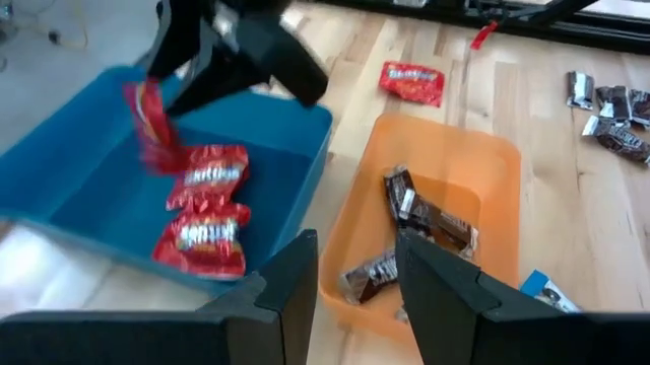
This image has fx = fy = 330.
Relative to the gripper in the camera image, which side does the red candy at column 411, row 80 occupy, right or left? Right
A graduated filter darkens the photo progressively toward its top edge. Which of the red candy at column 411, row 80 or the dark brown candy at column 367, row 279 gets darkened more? The red candy
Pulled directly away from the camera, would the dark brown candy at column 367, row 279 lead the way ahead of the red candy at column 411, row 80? No
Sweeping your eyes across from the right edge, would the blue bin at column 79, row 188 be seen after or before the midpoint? After
